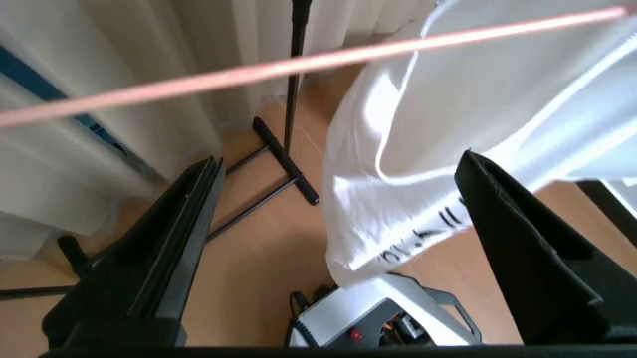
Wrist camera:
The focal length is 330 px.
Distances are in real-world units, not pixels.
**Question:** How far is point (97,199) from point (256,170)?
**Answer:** 20.8 inches.

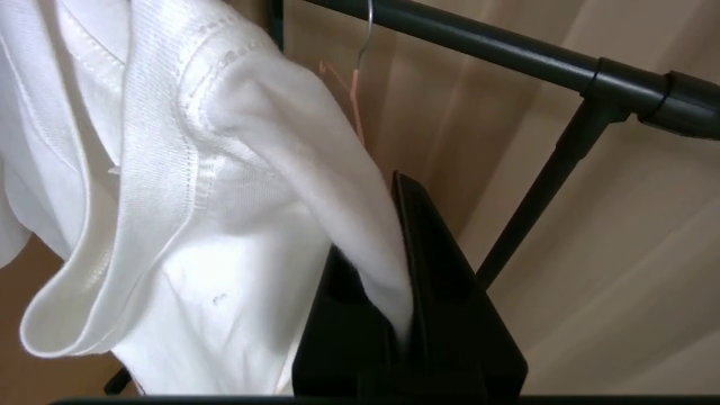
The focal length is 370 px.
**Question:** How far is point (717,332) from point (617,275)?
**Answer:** 6.6 inches.

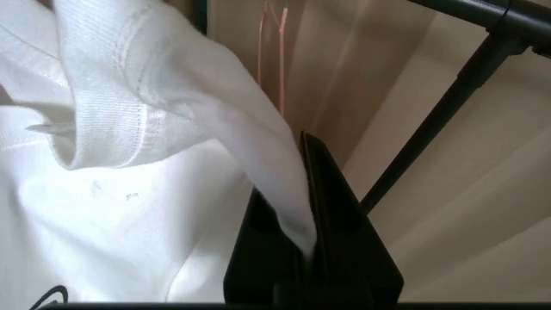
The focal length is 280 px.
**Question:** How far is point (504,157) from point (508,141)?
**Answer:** 1.4 inches.

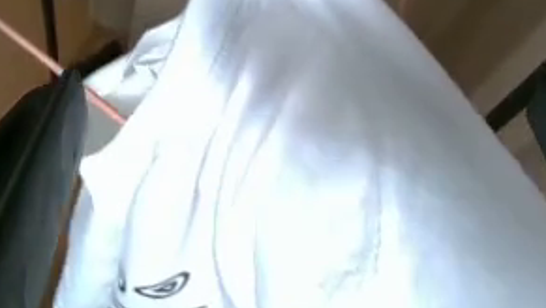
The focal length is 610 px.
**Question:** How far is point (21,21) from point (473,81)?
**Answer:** 46.4 inches.

